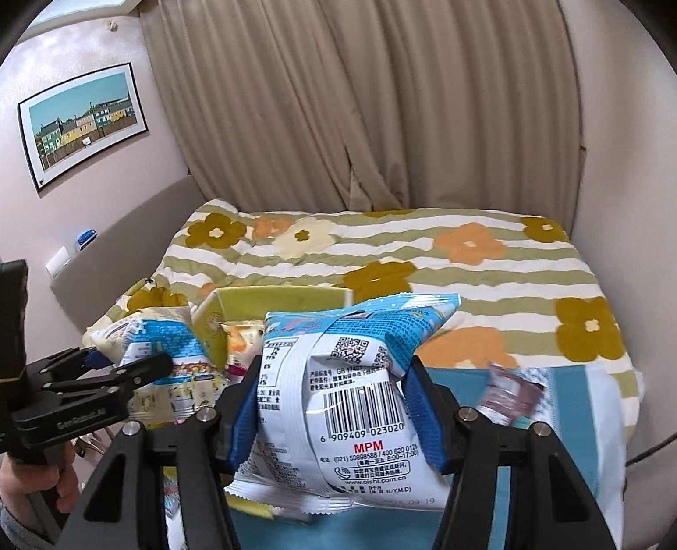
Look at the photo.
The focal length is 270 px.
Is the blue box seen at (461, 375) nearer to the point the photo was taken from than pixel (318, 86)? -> yes
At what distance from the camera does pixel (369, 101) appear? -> The depth is 0.999 meters.
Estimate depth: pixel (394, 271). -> Somewhere near 0.819 meters.
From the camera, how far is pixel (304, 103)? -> About 1.039 meters from the camera.
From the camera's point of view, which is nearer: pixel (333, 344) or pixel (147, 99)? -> Pretty sure it's pixel (333, 344).
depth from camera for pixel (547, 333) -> 0.506 meters.
